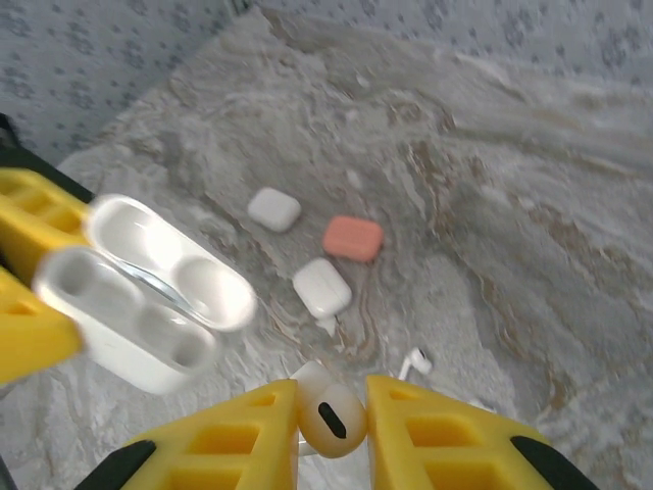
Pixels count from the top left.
If the image were rotated 180 degrees, which side would the white rounded charging case at [144, 293] be on, left or right?
right
After a quarter turn to the left, which edge would the white rounded charging case at [144, 293] be closer to, the bottom or top?
bottom
